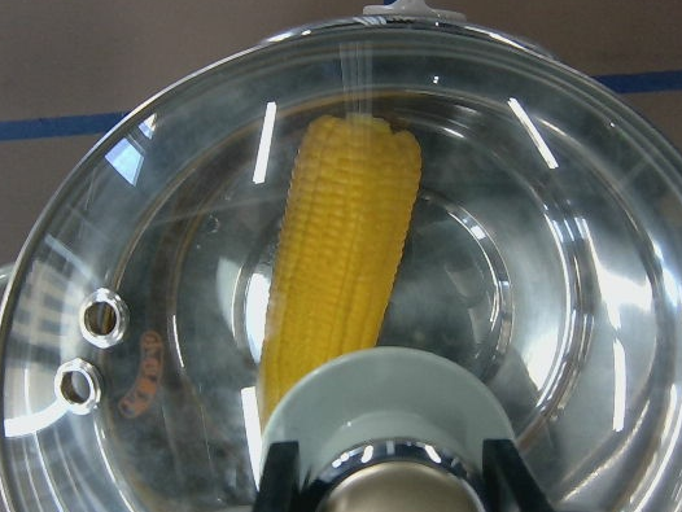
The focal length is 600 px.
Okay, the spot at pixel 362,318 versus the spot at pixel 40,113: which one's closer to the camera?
the spot at pixel 362,318

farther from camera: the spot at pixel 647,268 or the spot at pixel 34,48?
the spot at pixel 34,48

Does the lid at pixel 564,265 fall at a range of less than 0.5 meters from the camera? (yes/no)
yes

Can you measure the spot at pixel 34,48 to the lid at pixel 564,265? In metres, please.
roughly 0.279 meters

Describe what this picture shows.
A yellow ear of corn lies in a shiny metal pot beneath a transparent lid, with part of a gripper visible at the bottom edge.

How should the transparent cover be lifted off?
Gently, by its knob, keeping it level

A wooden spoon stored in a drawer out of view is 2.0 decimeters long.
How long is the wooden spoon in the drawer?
2.0 decimeters

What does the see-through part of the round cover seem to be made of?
Clear glass

